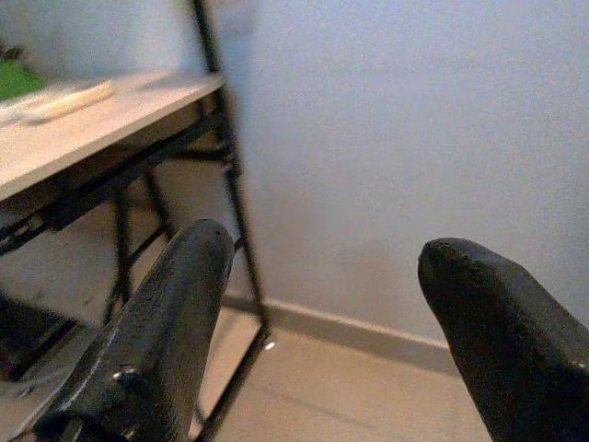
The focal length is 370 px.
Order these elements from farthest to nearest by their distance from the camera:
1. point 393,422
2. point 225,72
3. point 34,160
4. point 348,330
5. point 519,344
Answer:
1. point 348,330
2. point 393,422
3. point 225,72
4. point 34,160
5. point 519,344

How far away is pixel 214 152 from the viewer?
0.709 m

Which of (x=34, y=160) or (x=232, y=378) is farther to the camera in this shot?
(x=232, y=378)

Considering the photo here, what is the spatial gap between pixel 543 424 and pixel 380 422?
2.821 feet

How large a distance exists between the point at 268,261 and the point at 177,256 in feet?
2.715

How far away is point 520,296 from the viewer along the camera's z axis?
68mm

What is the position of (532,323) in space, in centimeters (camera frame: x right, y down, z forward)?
(4.0, 1.8, 6.2)

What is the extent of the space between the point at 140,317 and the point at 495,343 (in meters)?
0.064

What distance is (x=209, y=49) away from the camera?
0.627m

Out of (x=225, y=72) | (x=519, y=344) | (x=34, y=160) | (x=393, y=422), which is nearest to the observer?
(x=519, y=344)

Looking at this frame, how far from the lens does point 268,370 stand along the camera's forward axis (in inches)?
37.58

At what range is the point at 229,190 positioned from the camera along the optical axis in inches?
30.51

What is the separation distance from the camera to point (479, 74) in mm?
515

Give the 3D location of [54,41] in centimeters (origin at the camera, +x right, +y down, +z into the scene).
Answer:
(-51.9, -38.0, 80.6)

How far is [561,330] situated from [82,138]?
0.476 meters

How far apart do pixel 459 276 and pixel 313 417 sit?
0.869 meters

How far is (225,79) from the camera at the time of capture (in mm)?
667

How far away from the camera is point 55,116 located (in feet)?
1.708

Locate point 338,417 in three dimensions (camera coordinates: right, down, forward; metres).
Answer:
(0.096, 0.443, 0.825)

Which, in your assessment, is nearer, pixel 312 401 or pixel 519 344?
pixel 519 344

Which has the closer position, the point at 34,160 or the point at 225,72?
the point at 34,160

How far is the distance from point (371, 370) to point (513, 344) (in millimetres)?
925

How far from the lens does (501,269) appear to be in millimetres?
75
